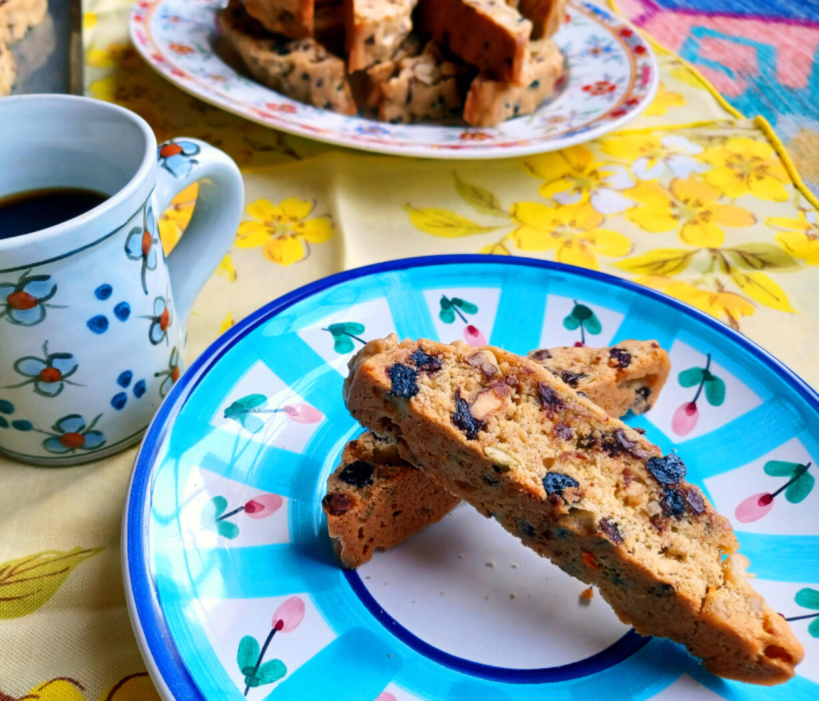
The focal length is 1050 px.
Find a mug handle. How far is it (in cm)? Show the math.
Pixel: (206, 213)
Endpoints: (186, 318), (200, 141)
Size in the image = √((200 − 186)² + (318 − 141)²) = 178 px
Real size ≈ 5.8 cm
Depth = focal length × real size / size in the image = 1050 × 5.8 / 178 = 34.2 cm
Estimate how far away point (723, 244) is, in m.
0.43
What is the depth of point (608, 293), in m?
0.37
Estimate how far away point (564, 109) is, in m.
0.46
